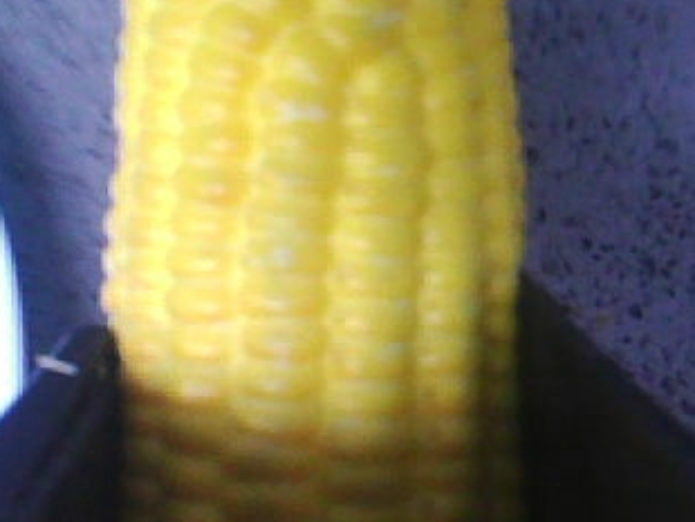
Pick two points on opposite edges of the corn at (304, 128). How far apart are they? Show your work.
Real size ≈ 3.9 cm
Endpoints: (119, 133), (514, 123)
Size in the image = √((514 − 119)² + (133 − 123)²) = 395 px
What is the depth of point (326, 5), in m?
0.101
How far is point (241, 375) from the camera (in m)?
0.099
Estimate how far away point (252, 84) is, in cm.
10.0
